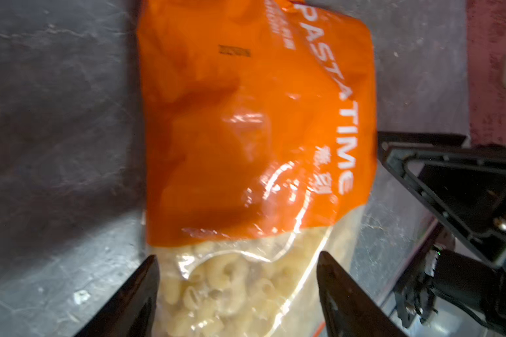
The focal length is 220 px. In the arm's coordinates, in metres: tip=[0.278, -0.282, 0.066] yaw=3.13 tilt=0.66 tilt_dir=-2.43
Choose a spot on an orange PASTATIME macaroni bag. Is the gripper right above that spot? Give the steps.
Orange PASTATIME macaroni bag: pixel (259, 82)
Going straight down, the gripper lands at: (221, 251)
Gap right in the picture ≈ 0.019 m
Gap up in the picture ≈ 0.076 m
Picture right, in the arm's axes = (cos(yaw), sin(yaw)) = (cos(3.13), sin(3.13)) = (-1.000, 0.012)
Picture up, in the arm's axes = (-sin(yaw), cos(yaw)) = (-0.012, -1.000)
Move = gap right * picture right + gap up * picture up = 0.019 * (-1.000, 0.012) + 0.076 * (-0.012, -1.000) = (-0.020, -0.076) m
New position = tip + move = (0.278, -0.282) + (-0.020, -0.076) = (0.258, -0.358) m
Distance to move = sqrt((-0.020)^2 + (-0.076)^2) = 0.079 m
Lined up (within 0.02 m)? 0.079 >= 0.02, so no
